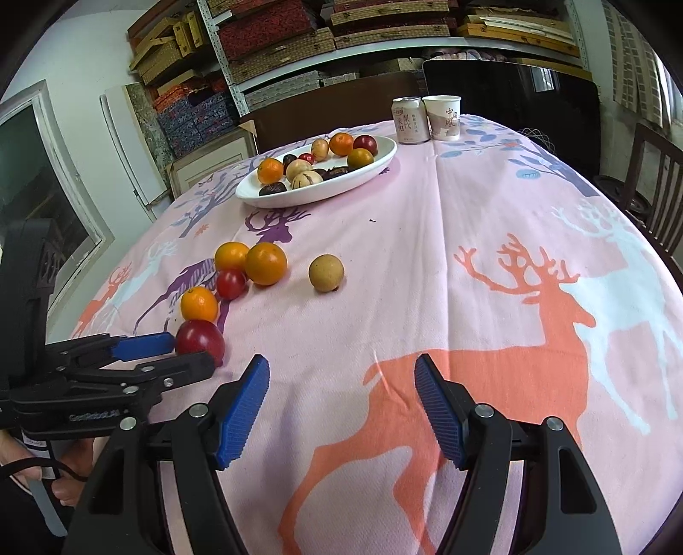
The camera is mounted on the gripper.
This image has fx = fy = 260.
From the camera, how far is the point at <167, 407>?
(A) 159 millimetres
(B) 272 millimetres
(A)
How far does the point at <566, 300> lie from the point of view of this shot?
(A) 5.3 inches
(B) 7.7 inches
(A)
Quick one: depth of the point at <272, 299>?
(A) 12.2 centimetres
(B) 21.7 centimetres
(B)
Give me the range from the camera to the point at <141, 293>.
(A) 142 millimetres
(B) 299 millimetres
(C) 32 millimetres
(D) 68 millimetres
(B)
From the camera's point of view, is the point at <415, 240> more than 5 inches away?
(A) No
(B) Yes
(B)
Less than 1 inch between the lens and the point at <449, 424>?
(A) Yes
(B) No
(B)
